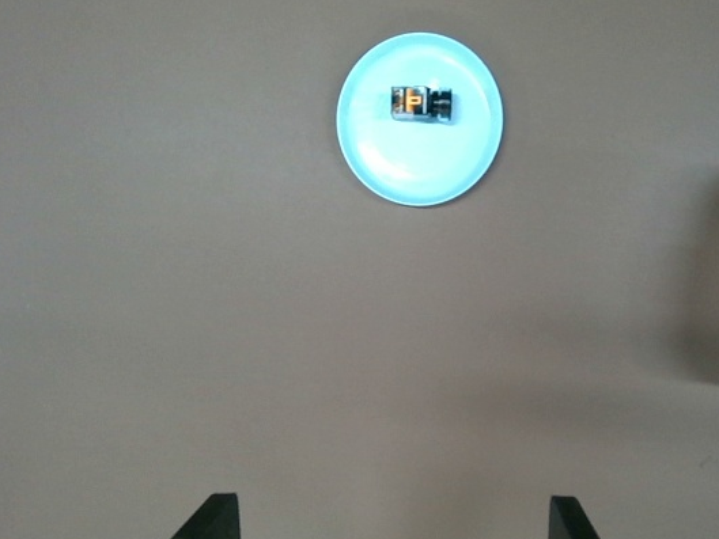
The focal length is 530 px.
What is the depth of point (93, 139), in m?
0.62
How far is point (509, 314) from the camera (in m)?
0.64
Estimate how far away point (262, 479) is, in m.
0.69
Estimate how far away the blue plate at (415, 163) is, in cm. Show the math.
Physical size ≈ 18.5 cm
Edge pixels: (419, 33), (419, 205)
Size in pixels = 205 − 33 = 172 px
Depth = focal length × physical size / size in pixels = 530 × 18.5 / 172 = 57.0 cm
